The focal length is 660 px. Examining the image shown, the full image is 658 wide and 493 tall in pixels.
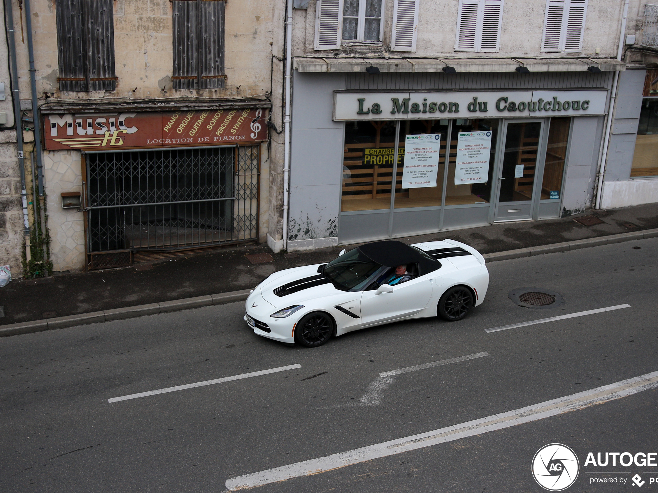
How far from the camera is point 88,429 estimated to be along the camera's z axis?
7800 mm

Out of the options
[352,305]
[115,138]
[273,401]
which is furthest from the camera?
[115,138]

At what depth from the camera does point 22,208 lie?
39.8 feet

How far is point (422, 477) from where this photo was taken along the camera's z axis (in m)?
6.93

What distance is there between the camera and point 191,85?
42.0 ft

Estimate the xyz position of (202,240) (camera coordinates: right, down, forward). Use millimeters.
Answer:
(-2669, -135, 13845)

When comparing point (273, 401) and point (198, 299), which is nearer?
point (273, 401)

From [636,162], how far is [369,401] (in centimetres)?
1127

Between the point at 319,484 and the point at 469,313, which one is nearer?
the point at 319,484

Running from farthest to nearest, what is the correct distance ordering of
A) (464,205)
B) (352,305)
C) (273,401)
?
(464,205), (352,305), (273,401)

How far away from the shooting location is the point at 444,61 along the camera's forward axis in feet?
44.7

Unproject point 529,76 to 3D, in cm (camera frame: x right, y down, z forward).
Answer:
(443, -375, 1441)

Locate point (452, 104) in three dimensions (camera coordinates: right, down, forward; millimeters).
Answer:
(2620, -3034, 13931)

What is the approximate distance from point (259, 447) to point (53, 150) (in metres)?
7.45

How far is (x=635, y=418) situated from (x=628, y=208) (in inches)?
373

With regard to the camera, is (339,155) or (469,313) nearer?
(469,313)

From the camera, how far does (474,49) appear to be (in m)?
14.0

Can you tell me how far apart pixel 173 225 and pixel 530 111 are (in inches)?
324

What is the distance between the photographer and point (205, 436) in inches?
300

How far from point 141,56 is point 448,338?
7624 mm

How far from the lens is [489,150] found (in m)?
14.9

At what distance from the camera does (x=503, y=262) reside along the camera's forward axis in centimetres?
1353

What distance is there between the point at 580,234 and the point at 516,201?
65.1 inches
